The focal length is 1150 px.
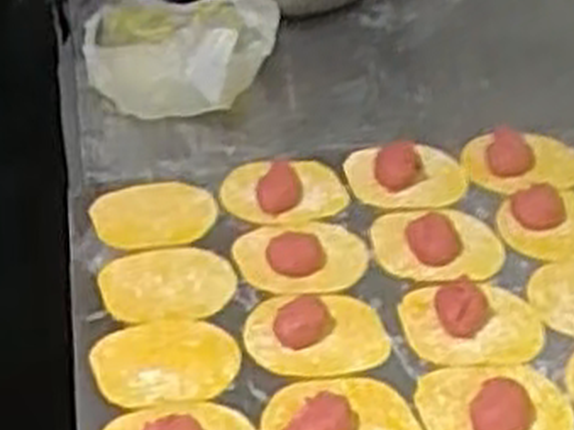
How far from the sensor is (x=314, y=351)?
0.693 meters

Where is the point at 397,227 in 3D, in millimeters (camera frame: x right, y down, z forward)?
(75, 9, 784)

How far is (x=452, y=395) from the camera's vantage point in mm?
660

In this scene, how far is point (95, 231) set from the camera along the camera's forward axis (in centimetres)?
79.6

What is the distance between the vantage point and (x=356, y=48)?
3.232 feet

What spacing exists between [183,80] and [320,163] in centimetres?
11.9

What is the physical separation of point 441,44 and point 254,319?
1.285 feet

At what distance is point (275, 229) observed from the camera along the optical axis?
78.4cm

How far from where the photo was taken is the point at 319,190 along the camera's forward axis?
0.818 metres

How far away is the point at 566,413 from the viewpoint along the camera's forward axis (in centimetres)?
65.4

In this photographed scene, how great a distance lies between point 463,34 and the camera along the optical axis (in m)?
1.008

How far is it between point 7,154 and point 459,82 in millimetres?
395

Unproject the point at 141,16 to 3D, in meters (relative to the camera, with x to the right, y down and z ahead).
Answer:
(-0.118, -0.161, 0.941)

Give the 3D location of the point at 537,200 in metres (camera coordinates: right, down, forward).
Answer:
(0.175, -0.010, 0.798)

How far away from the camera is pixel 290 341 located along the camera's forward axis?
0.694 metres
